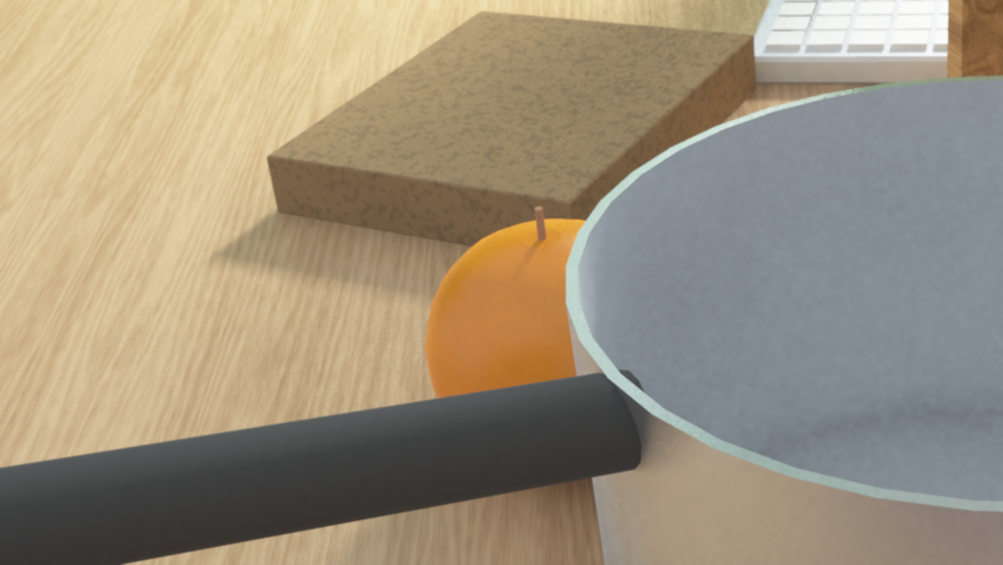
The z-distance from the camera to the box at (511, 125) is 689 millimeters.
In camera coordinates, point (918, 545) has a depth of 302 millimeters.
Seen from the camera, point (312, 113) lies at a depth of 800 millimeters.
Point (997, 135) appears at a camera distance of 464 millimeters.
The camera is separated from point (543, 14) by 883 millimeters.
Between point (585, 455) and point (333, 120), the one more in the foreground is point (585, 455).
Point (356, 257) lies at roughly 660 millimeters from the camera.
